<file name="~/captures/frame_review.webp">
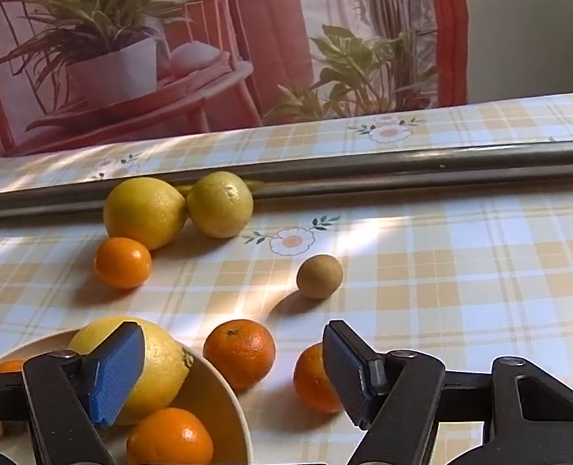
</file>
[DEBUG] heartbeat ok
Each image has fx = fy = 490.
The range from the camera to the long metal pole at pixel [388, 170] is 354 millimetres.
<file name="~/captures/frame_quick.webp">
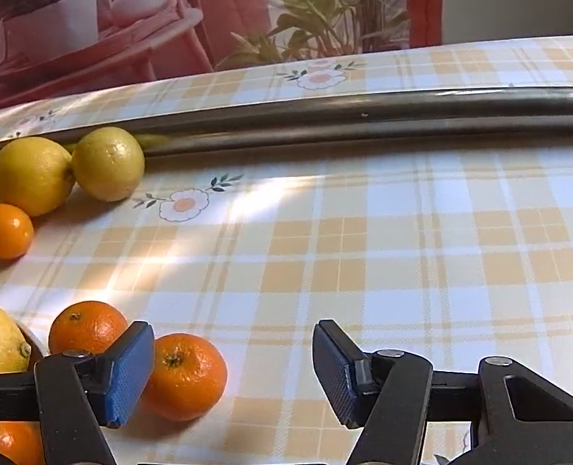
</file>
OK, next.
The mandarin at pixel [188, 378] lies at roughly 176 millimetres from the camera.
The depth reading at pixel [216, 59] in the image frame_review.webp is 758 millimetres.
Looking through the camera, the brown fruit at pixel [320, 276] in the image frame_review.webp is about 285 millimetres away.
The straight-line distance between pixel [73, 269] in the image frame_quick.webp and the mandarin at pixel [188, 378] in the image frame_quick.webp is 129 millimetres.
